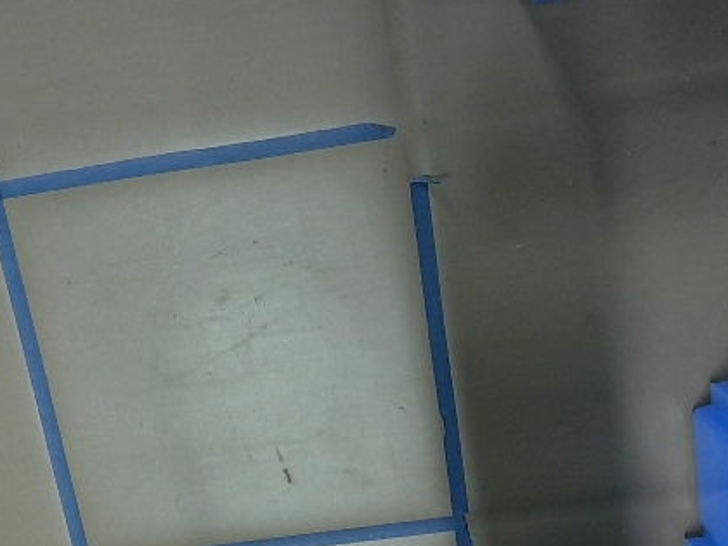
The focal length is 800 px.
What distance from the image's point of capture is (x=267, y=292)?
0.467m

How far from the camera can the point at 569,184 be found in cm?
44.8

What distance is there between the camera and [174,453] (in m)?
0.487

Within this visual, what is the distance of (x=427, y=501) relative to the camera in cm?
48.4

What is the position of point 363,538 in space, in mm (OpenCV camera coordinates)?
(-1, 165, 491)

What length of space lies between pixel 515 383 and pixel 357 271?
11.4cm

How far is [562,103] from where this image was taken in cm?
44.1

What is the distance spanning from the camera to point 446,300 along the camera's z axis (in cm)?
46.3

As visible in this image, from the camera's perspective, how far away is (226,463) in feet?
1.596

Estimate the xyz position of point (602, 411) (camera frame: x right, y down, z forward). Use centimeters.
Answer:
(14.1, 8.2, 46.9)

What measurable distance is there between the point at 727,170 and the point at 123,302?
0.349 metres

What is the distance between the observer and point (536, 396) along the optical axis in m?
0.469

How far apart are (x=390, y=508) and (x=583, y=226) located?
0.671ft

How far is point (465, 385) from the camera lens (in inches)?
18.53

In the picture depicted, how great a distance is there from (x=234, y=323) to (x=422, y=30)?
0.639 ft

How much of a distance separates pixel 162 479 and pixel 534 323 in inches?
9.69

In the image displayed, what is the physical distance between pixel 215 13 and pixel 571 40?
0.191 meters

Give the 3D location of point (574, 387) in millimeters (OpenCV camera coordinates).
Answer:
(124, 67, 467)
